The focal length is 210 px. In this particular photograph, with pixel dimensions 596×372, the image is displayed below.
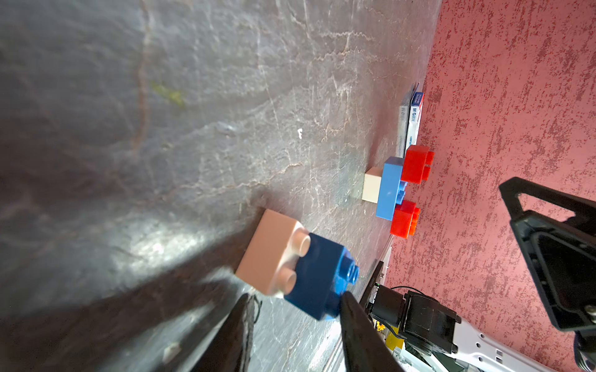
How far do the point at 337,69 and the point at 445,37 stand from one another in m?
0.641

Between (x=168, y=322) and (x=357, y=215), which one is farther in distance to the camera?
(x=357, y=215)

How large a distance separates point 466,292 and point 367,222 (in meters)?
0.585

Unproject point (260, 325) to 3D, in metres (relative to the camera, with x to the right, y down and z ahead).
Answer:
(-0.020, 0.077, 0.123)

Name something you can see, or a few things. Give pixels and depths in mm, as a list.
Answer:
- white base brick (372,185): 247 mm

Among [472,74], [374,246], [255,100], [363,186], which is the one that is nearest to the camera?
[255,100]

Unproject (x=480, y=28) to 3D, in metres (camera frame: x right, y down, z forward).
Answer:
(0.463, -0.366, 0.522)

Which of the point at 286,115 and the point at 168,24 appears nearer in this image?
the point at 168,24

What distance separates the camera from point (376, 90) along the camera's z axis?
219mm

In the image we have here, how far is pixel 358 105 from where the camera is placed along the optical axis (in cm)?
18.2

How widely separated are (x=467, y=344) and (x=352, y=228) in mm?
322

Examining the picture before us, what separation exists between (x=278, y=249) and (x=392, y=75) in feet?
0.865

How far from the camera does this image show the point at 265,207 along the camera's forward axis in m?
0.104

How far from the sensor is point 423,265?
2.292ft

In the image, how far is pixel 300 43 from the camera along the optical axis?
100 millimetres

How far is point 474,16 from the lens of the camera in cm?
52.4

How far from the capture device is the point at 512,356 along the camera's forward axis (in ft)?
1.145

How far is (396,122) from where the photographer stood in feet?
1.140
